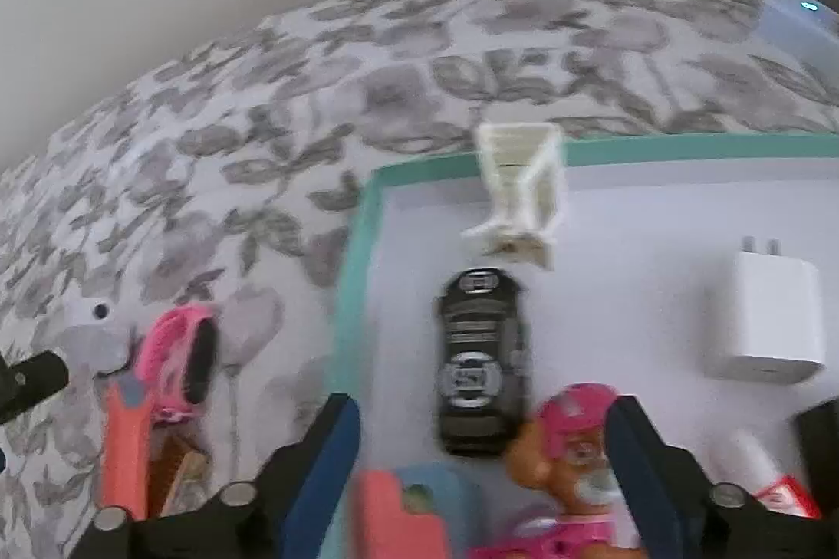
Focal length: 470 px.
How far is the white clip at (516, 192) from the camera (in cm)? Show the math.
Physical span ≈ 5.2 cm
Opposite edges: (509, 257), (525, 124)
Span in the image = sqrt((525 - 509)^2 + (257 - 124)^2) = 134 px
Depth = focal length * physical span / span in the image = 470 * 5.2 / 134 = 18.2 cm
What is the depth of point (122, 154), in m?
0.35
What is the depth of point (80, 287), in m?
0.27
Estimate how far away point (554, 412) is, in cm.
13.9
